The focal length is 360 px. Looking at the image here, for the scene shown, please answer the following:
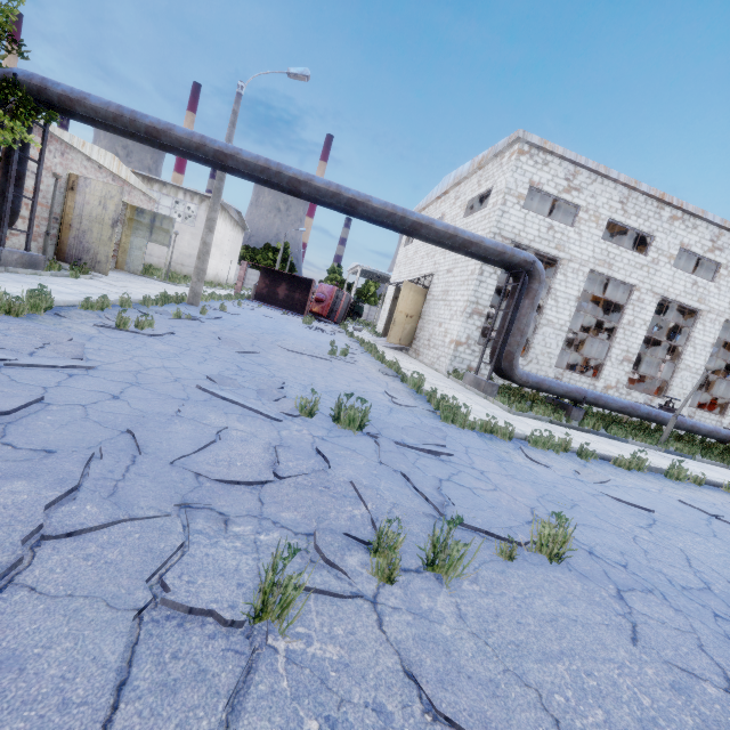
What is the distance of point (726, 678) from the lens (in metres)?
2.52

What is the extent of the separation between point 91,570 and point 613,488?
7.36m

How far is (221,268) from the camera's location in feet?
139

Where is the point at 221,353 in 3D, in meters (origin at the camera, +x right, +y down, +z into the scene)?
(-3.15, -0.26, 8.03)

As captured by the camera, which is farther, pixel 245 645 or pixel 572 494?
pixel 572 494

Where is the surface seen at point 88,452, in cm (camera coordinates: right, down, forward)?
(-217, 69, 287)

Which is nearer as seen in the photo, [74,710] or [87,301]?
[74,710]

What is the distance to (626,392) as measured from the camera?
19797mm

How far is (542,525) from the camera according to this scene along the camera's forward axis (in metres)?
3.40

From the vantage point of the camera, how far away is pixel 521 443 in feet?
25.6

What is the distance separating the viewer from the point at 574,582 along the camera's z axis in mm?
3041

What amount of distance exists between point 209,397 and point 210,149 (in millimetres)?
9046

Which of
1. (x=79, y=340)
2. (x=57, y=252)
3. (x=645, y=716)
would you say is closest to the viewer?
(x=645, y=716)

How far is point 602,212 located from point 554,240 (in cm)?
276

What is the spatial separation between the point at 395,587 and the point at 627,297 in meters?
21.8

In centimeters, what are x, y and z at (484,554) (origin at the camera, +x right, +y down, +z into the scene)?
(103, 164, 316)

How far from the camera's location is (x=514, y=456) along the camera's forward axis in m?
6.57

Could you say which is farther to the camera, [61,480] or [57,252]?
[57,252]

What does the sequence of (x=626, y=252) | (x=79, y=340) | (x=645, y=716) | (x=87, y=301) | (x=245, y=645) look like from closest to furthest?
(x=245, y=645), (x=645, y=716), (x=79, y=340), (x=87, y=301), (x=626, y=252)

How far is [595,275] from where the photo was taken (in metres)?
19.1

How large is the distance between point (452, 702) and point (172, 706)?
1261 millimetres

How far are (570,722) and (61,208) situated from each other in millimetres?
21942

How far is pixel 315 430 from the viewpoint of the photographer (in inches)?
195
